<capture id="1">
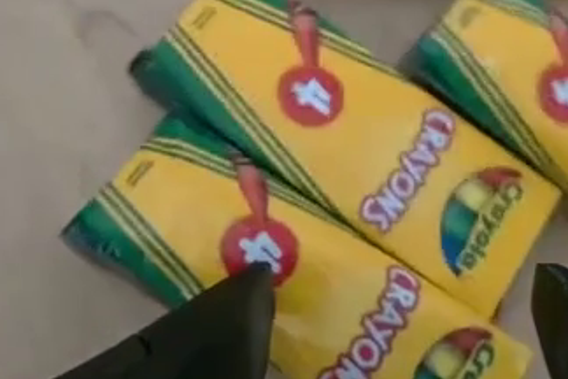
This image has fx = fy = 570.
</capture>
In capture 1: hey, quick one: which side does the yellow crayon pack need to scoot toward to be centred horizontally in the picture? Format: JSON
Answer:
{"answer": "left"}
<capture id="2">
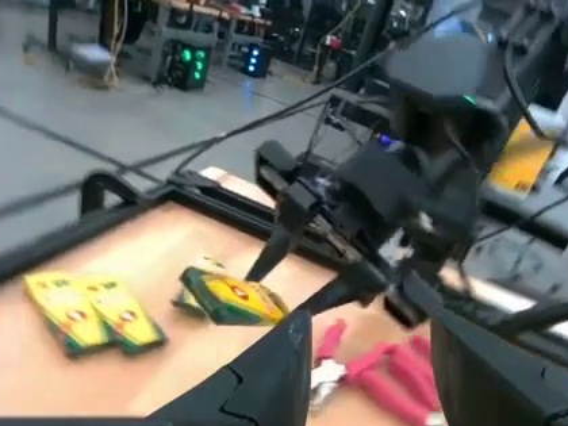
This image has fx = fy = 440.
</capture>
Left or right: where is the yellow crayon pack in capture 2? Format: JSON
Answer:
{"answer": "left"}
